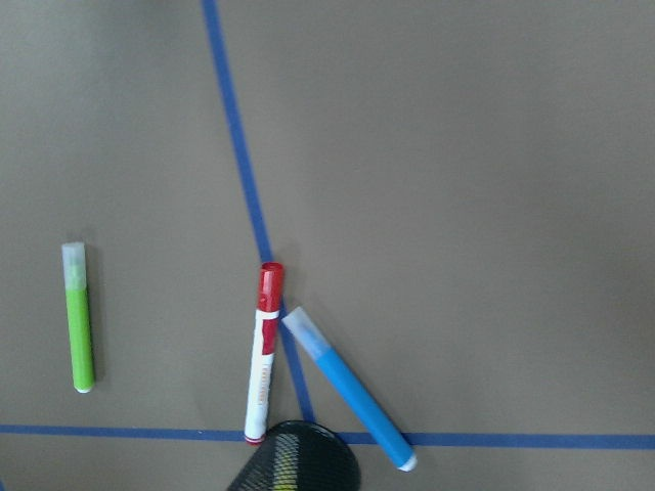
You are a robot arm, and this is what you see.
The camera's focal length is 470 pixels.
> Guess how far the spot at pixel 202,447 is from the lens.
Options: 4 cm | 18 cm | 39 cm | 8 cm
39 cm
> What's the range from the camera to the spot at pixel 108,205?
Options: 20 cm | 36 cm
36 cm
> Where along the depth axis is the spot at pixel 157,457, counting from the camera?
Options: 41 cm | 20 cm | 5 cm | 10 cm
41 cm
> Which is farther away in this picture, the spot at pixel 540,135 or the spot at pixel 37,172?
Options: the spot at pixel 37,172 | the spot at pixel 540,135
the spot at pixel 37,172
